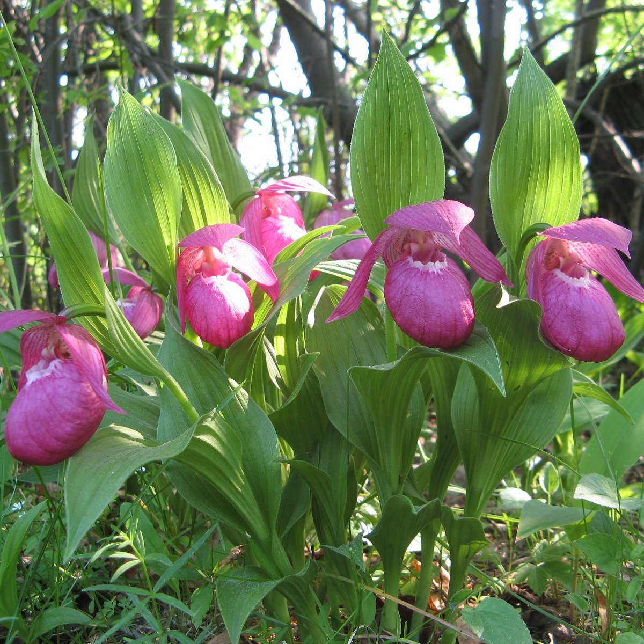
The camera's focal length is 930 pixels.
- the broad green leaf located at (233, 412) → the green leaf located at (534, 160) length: 18 cm
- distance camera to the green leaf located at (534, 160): 43 cm
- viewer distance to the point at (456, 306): 38 cm
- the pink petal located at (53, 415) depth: 37 cm
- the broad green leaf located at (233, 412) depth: 43 cm
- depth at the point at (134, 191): 43 cm
